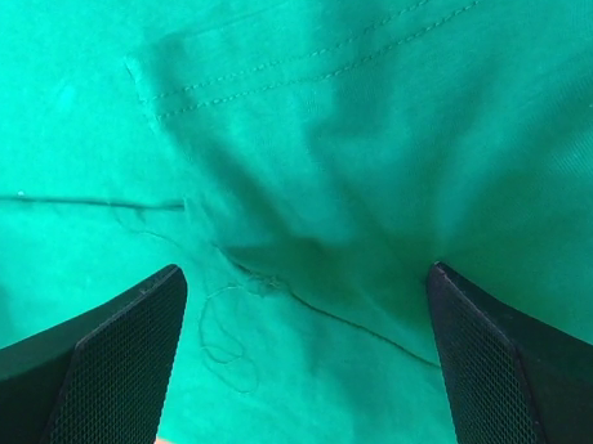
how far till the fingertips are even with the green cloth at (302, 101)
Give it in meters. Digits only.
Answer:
0.029
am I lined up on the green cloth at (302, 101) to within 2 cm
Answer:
No
